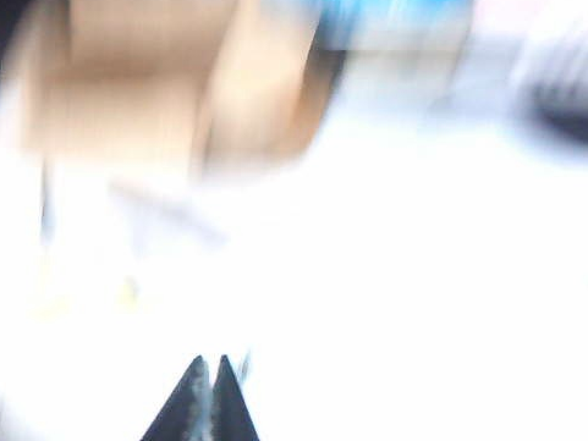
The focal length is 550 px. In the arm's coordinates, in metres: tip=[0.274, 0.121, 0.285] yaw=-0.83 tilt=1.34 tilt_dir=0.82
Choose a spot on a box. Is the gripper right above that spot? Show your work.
Box: pixel (150, 87)
Spot straight below the gripper: below the picture
Gap right in the picture ≈ -0.118 m
Gap up in the picture ≈ 0.249 m
Picture right, in the arm's axes = (cos(yaw), sin(yaw)) = (cos(-0.83), sin(-0.83)) = (0.675, -0.738)
Picture up, in the arm's axes = (-sin(yaw), cos(yaw)) = (0.738, 0.675)
Move = gap right · picture right + gap up · picture up = -0.118 · (0.675, -0.738) + 0.249 · (0.738, 0.675) = (0.104, 0.255) m
New position = tip + move = (0.274, 0.121) + (0.104, 0.255) = (0.378, 0.376) m
Length of the move = √(0.104² + 0.255²) = 0.275 m
Lined up (within 0.02 m)? 0.275 ≥ 0.02, so no
